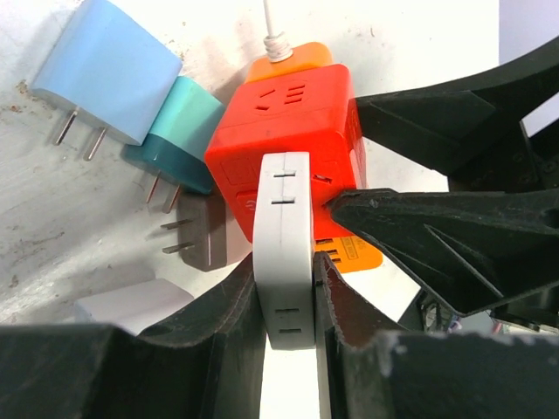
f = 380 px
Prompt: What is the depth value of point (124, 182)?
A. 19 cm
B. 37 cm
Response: A. 19 cm

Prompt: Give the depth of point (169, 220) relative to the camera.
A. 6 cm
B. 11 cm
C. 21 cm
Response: C. 21 cm

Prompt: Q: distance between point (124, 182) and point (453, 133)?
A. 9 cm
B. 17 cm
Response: B. 17 cm

